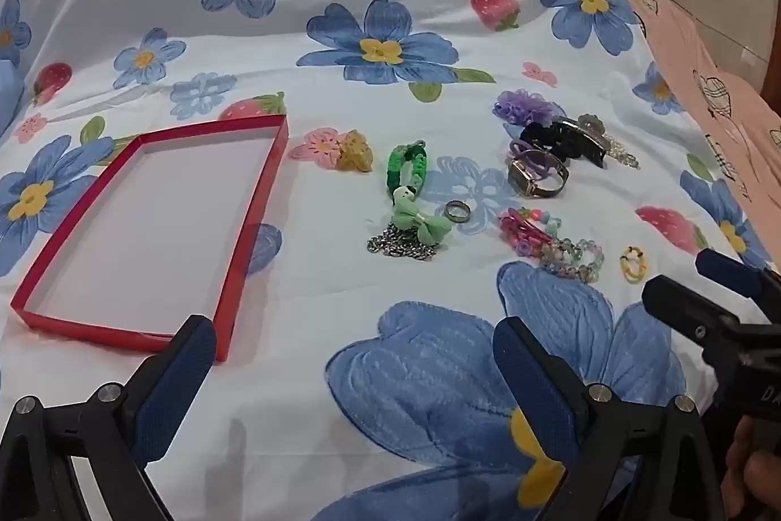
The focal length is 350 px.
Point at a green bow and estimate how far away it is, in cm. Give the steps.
Position in the image: (406, 216)
Endpoints: (393, 208), (444, 236)
Apparent size = √((444 - 393)² + (236 - 208)²) = 58 px
Real size ≈ 4.4 cm
Distance = focal length · real size / apparent size = 350 · 4.4 / 58 = 26.6 cm
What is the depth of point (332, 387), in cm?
15.0
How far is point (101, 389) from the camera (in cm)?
6.3
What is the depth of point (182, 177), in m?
0.340
